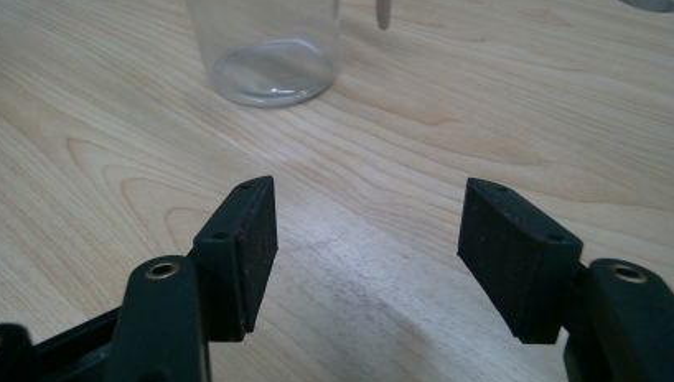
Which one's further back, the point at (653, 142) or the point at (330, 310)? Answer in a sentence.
The point at (653, 142) is farther.
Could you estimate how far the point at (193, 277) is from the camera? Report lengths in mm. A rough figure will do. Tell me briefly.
64 millimeters from the camera.
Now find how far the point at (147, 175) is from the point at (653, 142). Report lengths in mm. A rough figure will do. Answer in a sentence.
My estimate is 256 millimeters.
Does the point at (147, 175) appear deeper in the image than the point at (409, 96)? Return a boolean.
False
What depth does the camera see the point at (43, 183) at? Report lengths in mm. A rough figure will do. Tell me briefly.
Looks like 160 millimeters.
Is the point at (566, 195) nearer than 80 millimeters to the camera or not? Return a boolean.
False
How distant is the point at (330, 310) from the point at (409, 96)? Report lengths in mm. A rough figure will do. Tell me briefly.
Roughly 133 millimeters in a straight line.
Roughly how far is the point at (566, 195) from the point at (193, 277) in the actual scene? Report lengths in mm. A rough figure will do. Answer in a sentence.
That's roughly 164 millimeters.
